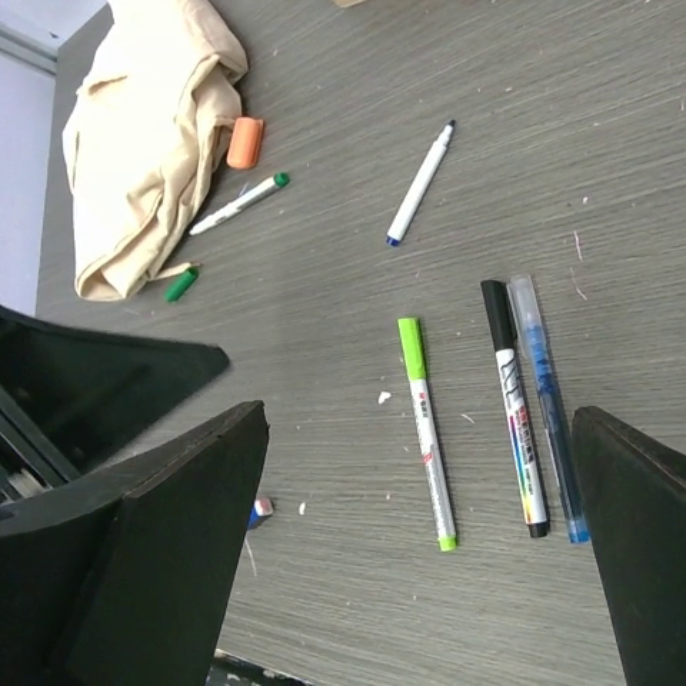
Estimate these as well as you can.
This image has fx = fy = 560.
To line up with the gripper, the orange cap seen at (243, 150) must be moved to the right in this image.
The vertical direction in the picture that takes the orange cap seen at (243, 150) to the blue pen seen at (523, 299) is down.
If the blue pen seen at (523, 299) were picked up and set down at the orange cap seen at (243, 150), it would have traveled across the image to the left.
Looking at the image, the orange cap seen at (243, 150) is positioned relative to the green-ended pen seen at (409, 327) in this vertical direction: up.
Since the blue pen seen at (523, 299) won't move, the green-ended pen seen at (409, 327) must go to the right in the image to meet it.
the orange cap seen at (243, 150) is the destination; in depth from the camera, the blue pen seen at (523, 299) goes farther
